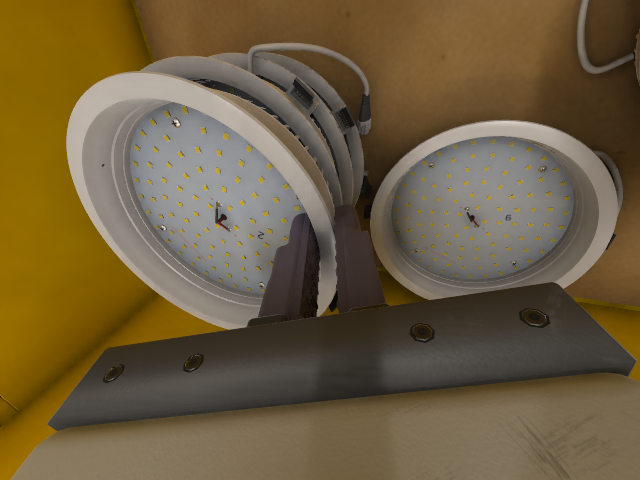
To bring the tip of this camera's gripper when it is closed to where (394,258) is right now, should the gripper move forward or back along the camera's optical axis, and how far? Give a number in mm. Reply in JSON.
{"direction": "forward", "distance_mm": 123}

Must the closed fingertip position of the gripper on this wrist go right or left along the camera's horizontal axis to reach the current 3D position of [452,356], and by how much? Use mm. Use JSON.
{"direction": "right", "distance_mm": 20}

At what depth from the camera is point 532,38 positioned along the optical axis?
19.1 cm

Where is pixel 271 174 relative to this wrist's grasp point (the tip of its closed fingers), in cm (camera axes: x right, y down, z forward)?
(-3.0, -2.8, 0.3)

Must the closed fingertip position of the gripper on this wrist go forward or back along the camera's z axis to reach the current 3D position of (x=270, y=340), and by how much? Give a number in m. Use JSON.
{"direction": "back", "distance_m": 0.088}

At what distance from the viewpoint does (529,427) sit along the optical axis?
0.129 ft

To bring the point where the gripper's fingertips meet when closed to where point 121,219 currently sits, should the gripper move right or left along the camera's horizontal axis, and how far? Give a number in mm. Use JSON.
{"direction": "left", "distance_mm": 141}

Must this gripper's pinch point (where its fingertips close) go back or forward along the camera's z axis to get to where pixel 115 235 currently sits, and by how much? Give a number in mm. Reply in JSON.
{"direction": "forward", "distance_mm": 42}

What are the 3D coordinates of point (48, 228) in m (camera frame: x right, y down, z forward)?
(-0.221, -0.009, 0.232)

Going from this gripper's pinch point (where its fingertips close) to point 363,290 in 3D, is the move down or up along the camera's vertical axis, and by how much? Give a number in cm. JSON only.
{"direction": "down", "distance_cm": 2.4}

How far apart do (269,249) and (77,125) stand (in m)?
0.118

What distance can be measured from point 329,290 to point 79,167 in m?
0.156

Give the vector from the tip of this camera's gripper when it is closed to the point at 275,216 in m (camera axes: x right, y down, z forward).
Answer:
(-0.031, -0.006, 0.019)

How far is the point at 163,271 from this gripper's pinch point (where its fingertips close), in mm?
142

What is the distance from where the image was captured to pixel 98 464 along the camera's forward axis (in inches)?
1.94

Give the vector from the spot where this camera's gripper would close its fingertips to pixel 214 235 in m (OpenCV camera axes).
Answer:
(-0.078, 0.005, 0.047)

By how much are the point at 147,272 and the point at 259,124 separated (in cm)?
15.7

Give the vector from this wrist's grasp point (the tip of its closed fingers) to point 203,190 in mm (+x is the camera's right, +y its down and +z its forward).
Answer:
(-77, -23, 25)

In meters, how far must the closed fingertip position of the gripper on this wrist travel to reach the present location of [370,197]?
0.152

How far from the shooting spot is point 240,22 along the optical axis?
246 mm
